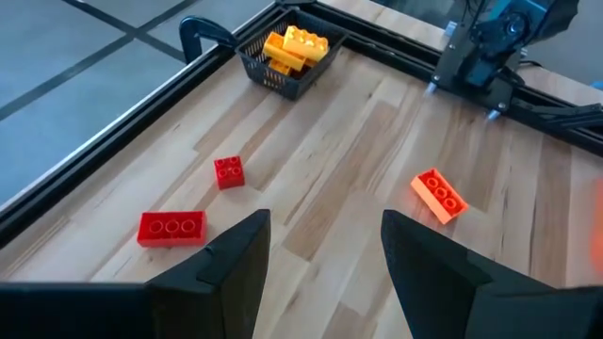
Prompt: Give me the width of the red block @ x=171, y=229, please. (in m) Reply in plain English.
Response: The red block @ x=171, y=229 is roughly 0.035 m across.

